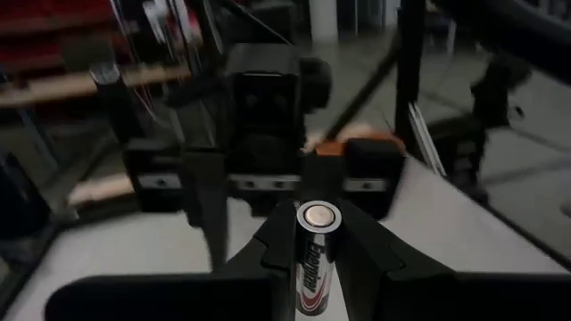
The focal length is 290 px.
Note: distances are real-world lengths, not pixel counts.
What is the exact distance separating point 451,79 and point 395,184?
3.904m

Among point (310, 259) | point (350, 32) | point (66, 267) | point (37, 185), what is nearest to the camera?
point (310, 259)

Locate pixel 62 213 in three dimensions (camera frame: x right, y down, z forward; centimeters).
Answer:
(-44.7, 10.0, 56.9)

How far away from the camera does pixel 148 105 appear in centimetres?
290.6

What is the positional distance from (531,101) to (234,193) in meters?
3.731

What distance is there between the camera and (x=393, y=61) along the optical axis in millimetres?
567

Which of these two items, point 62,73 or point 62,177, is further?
point 62,73

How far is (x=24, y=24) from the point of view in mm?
2692

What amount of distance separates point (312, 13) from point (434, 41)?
6.670ft

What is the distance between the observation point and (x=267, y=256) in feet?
0.210

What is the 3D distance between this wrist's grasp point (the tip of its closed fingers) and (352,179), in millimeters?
89

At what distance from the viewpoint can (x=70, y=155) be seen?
2867 mm

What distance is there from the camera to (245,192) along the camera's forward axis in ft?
0.652

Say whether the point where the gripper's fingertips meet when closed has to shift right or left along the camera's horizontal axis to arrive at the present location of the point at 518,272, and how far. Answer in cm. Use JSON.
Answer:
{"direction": "right", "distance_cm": 28.1}

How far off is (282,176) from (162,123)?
3.092 m

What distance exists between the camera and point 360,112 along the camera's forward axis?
615 mm

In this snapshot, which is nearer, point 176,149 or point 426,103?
point 176,149

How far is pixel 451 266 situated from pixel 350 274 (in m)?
0.374

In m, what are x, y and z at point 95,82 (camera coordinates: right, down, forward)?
(-0.891, -0.375, 1.331)

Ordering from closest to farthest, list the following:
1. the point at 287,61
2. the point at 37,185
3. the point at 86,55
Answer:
1. the point at 287,61
2. the point at 37,185
3. the point at 86,55

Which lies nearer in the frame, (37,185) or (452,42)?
(37,185)

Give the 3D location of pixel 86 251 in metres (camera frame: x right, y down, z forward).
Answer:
(-0.346, 0.151, 0.492)

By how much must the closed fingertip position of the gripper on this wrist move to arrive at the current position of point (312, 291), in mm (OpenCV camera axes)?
(-2, 24, -14)

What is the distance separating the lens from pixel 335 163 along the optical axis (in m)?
0.191

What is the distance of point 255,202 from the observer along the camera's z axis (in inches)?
8.16

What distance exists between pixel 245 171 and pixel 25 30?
3713 millimetres

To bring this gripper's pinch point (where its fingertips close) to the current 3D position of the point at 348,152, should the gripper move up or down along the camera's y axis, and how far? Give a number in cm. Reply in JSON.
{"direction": "up", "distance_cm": 2.6}
